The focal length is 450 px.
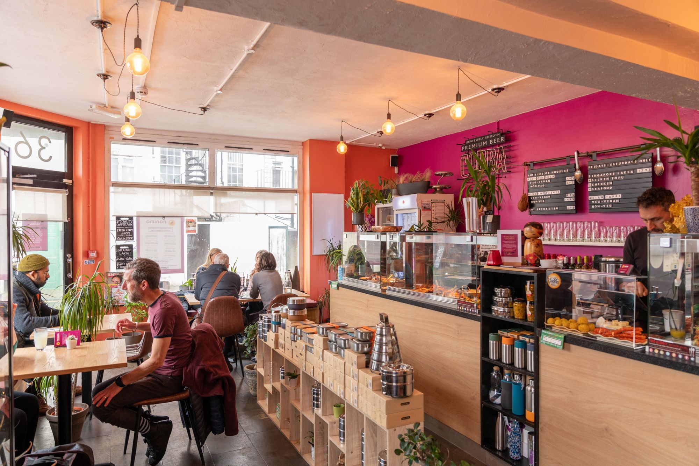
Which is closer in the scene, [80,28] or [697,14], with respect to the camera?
[697,14]

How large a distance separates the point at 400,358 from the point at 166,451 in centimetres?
211

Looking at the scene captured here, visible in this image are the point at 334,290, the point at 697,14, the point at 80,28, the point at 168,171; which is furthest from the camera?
the point at 168,171

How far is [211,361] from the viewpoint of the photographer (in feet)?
10.6

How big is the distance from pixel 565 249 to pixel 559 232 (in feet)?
0.91

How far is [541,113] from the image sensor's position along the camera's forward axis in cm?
560

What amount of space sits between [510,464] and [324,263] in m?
5.18

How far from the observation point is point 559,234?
5.25 meters

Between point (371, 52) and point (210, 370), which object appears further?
point (371, 52)

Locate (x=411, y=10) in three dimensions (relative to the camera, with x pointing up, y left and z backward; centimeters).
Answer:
(106, -29, -213)

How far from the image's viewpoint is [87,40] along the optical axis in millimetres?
3613

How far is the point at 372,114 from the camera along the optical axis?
5.95 m

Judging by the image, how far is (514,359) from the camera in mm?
3010

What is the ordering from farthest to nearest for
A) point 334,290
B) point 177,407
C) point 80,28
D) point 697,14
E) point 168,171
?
point 168,171 → point 334,290 → point 177,407 → point 80,28 → point 697,14

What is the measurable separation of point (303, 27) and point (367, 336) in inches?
72.7

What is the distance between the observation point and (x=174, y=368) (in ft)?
10.5

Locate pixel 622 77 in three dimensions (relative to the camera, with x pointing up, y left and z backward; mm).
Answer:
(1047, -1839, -3021)

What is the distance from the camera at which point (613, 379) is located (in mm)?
2428

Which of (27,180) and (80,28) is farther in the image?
(27,180)

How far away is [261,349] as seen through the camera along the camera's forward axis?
14.6ft

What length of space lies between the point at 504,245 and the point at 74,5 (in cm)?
340

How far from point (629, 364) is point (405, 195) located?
474 cm

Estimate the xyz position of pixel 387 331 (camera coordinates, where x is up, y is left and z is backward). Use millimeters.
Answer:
(-584, -227, -2668)
